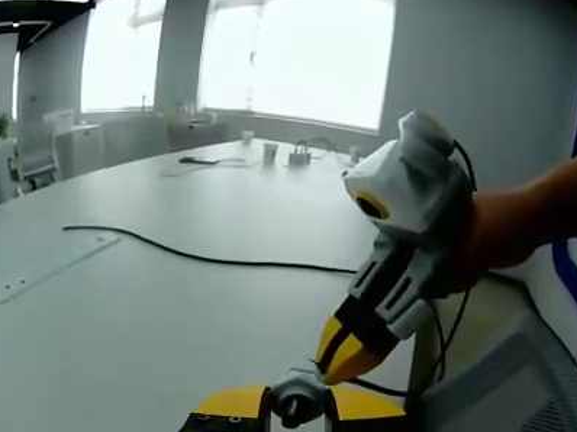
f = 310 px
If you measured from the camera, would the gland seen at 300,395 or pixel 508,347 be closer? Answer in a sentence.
The nearer one is the gland seen at 300,395.

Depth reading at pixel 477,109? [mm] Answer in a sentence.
I'd say 1963 mm.

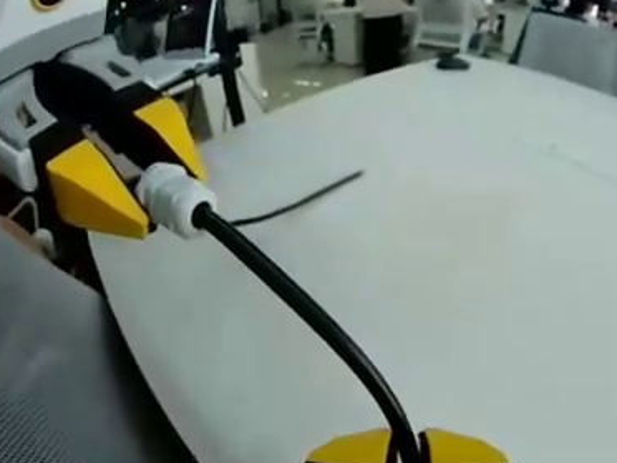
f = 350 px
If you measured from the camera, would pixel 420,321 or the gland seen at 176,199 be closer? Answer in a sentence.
The nearer one is the gland seen at 176,199.

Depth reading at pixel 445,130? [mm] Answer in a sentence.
I'd say 529 mm.

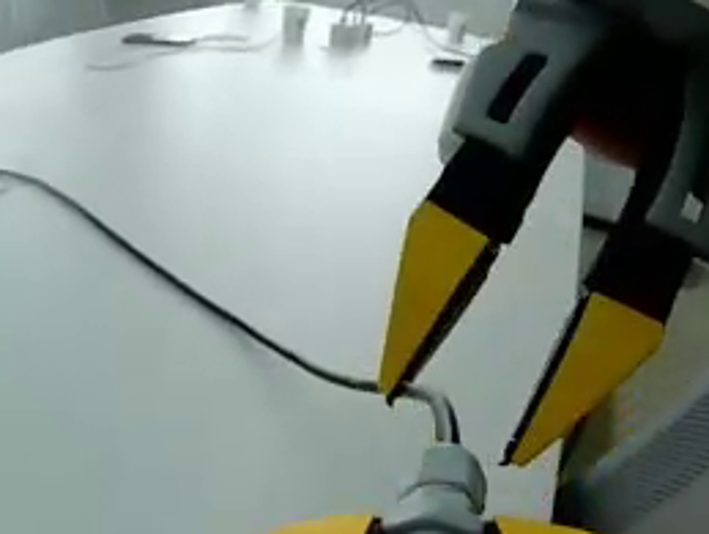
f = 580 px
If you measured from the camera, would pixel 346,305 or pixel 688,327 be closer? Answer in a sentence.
The nearer one is pixel 346,305.

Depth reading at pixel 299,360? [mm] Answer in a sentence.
I'd say 383 mm.

